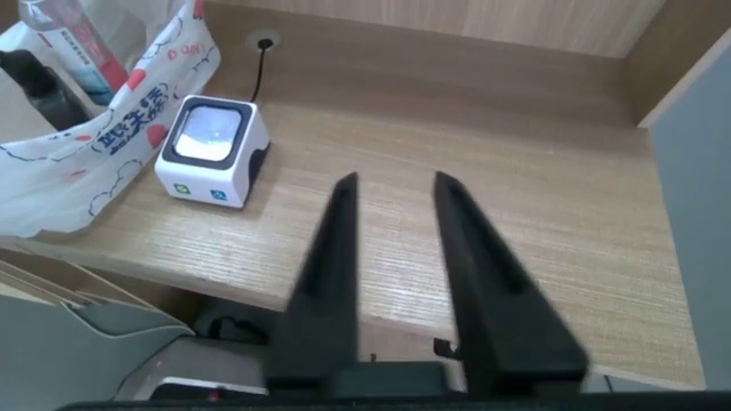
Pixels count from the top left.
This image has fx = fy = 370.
1. Compute the depth of the scanner at pixel (211,148) in camera coordinates. A rough figure will do.
0.40 m
2. Compute the depth of the surface at (608,136) in camera coordinates. A rough figure will do.
0.48 m
3. Compute the depth of the surface at (102,300) in camera coordinates. A rough figure will do.
1.02 m
